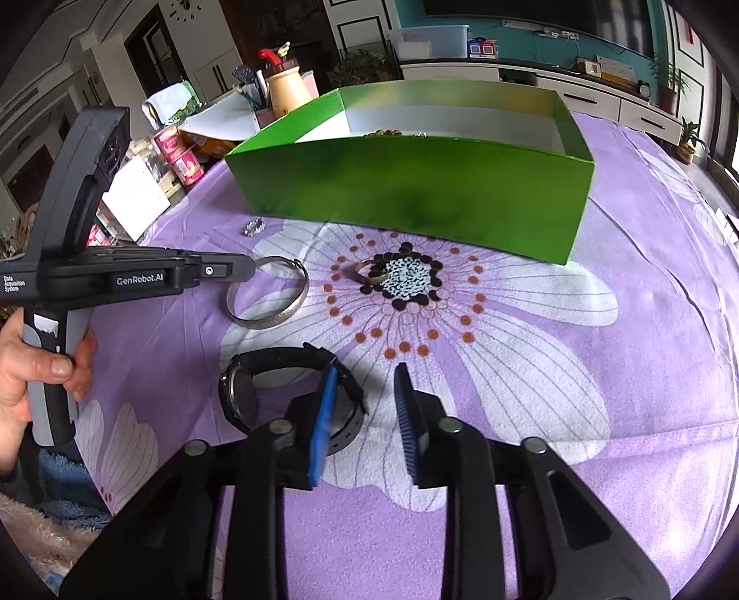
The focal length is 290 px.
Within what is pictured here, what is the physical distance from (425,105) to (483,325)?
28.1cm

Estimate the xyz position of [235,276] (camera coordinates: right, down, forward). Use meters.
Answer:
(-0.090, -0.016, 0.183)

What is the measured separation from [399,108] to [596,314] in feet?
1.026

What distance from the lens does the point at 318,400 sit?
3.59 inches

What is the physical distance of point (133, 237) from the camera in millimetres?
352

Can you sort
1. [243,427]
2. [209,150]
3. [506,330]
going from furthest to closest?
[209,150] > [506,330] > [243,427]

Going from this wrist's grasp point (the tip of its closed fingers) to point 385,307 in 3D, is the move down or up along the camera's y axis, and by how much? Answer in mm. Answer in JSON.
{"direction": "up", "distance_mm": 32}

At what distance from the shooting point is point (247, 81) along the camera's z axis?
452 mm

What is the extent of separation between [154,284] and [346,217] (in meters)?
0.144

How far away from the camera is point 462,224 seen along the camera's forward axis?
0.165 meters

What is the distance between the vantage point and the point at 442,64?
121.1 centimetres

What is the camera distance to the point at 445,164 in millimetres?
136

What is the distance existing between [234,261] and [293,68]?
0.373 m

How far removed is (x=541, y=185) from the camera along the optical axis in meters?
0.117

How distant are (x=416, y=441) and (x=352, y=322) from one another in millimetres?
94

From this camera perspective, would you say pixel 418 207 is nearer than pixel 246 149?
Yes

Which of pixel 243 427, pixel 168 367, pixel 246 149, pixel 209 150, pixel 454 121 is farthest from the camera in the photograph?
pixel 209 150

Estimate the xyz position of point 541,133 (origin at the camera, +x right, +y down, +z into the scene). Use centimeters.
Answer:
(19.5, -18.5, 23.1)

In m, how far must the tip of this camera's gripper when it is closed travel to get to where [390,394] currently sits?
0.014

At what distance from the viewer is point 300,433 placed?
0.248 ft

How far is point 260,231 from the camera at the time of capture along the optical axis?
24.3 cm

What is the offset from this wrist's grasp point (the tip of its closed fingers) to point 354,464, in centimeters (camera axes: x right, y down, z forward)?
(-0.6, 3.7, -1.7)

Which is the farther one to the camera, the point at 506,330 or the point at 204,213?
the point at 204,213

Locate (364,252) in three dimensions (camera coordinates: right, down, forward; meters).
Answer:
(-0.001, -0.033, 0.194)

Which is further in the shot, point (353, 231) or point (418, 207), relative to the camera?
point (353, 231)

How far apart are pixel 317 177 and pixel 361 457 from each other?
17.7 cm

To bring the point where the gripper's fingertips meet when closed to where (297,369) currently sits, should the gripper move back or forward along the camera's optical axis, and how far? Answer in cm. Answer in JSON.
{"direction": "forward", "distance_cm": 1.9}
